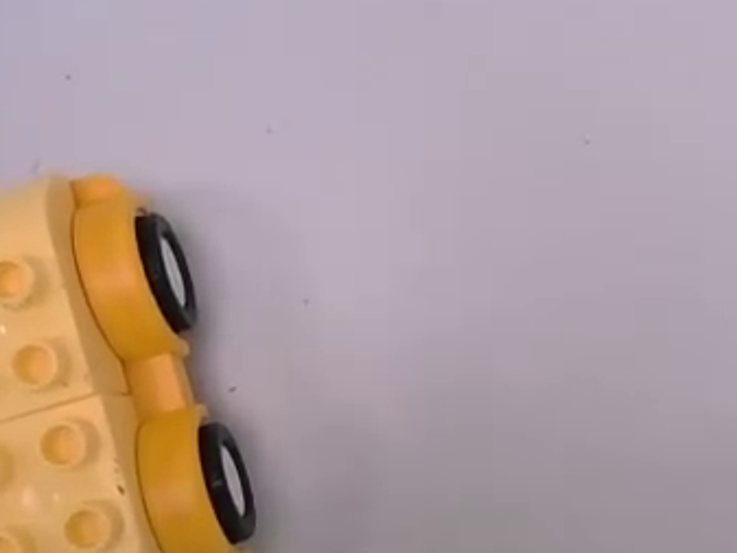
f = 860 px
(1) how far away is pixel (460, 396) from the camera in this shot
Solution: 0.201 meters
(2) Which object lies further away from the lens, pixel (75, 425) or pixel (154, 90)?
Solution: Pixel (154, 90)
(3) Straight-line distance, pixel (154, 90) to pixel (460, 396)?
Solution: 0.103 meters
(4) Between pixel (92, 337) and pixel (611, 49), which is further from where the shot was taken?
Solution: Pixel (611, 49)
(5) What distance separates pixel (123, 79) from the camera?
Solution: 0.217 meters
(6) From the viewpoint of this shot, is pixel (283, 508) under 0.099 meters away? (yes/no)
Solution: No
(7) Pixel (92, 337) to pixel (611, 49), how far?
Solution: 0.137 meters
